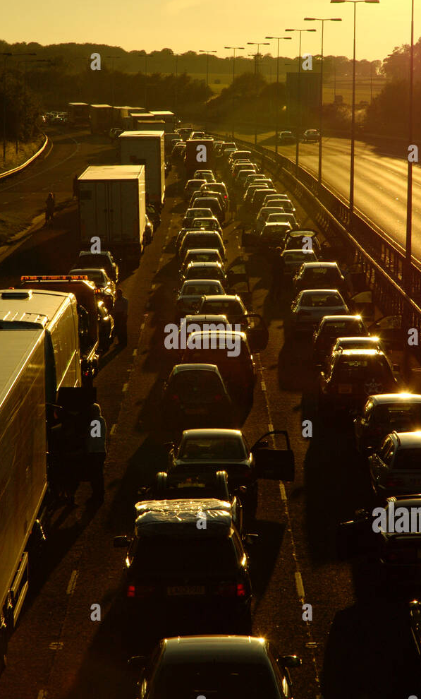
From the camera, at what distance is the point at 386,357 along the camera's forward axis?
86.4 feet

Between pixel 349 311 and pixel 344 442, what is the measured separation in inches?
523

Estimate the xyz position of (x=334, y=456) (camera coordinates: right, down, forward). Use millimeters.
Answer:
(2428, 2090, 22921)

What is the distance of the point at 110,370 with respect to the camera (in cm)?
3145

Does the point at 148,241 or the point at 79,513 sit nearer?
the point at 79,513

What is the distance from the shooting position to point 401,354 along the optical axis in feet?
107

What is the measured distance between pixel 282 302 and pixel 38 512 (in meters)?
26.9

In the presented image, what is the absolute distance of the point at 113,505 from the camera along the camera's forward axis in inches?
767

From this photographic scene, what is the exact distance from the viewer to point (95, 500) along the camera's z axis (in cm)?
1959

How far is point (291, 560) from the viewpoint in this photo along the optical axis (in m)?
16.7

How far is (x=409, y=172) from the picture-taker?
3392 centimetres

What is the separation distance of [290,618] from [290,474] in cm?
462

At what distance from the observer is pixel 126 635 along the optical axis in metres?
13.0

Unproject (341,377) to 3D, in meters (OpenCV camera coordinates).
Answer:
(2.82, 0.60, 25.23)

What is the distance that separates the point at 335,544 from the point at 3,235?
147 ft

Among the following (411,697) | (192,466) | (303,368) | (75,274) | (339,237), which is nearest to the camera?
(411,697)

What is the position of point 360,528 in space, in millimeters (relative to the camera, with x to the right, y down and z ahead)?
(2044, 2444, 16004)

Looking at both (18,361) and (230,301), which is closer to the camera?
(18,361)

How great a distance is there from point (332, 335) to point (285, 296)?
13.1m

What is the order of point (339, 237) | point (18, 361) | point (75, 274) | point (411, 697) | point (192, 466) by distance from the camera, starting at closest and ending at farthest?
point (411, 697)
point (18, 361)
point (192, 466)
point (75, 274)
point (339, 237)

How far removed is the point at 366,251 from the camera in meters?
48.9

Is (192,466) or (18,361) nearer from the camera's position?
(18,361)

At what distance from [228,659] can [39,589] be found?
20.7ft
